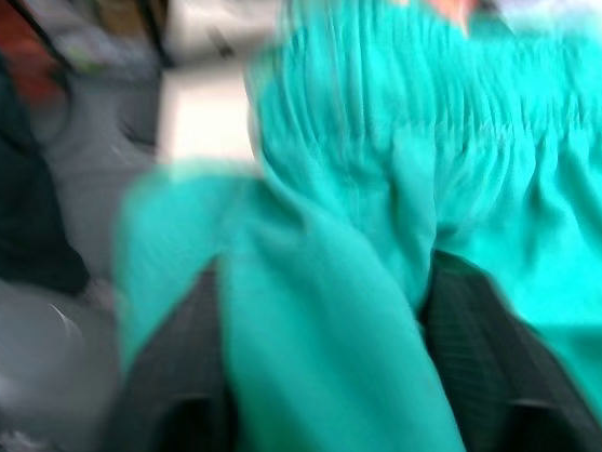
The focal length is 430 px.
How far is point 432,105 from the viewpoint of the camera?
0.304 ft

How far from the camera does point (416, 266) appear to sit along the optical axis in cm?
7.8

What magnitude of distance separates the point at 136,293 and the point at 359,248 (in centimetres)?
5.1

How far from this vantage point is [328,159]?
0.297ft

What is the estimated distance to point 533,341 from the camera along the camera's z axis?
6.5 centimetres

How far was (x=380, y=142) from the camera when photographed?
0.089 meters

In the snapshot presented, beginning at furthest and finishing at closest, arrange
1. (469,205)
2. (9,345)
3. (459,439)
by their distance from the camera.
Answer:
(9,345)
(469,205)
(459,439)

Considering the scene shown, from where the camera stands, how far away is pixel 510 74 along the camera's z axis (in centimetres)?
10.2

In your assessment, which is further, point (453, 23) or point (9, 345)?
point (9, 345)

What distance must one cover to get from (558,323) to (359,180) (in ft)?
0.179

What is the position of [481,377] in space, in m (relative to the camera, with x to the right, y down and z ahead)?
(0.026, 0.022, 0.062)

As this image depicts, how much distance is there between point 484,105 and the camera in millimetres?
96

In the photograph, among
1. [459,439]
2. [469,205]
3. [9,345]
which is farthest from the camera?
[9,345]

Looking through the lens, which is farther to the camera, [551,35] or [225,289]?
[551,35]

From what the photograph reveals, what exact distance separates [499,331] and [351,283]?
0.079ft

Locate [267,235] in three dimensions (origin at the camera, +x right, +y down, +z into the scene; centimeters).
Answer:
(-0.7, 0.2, 8.3)

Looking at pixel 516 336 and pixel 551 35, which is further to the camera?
pixel 551 35

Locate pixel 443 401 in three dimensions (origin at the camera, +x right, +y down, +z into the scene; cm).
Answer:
(2.1, 2.6, 6.3)

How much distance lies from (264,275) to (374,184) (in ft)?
0.100

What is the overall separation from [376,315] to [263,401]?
0.82 inches

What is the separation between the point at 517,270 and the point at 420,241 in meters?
0.032

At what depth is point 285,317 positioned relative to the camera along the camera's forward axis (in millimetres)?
69

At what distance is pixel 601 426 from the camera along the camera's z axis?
57mm
